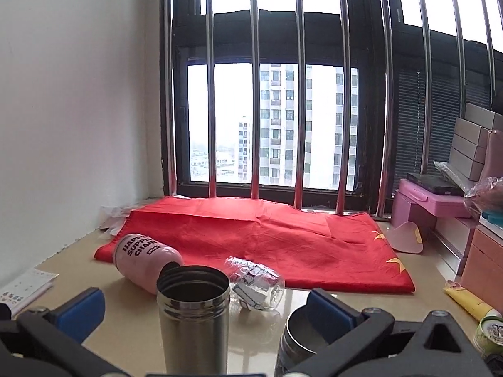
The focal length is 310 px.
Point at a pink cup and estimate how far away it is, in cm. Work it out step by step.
Position in the image: (141, 258)
Edge pixels: (133, 282), (157, 241)
Span in the image = sqrt((157 - 133)**2 + (282 - 241)**2) = 48 px
Actual span ~ 8.0 cm
Depth = focal length * actual span / span in the image = 310 * 8.0 / 48 = 51.7 cm
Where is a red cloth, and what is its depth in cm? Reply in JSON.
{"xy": [324, 250], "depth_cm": 62.1}
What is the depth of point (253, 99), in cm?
82.4
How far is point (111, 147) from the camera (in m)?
0.849
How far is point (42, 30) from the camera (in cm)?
50.3
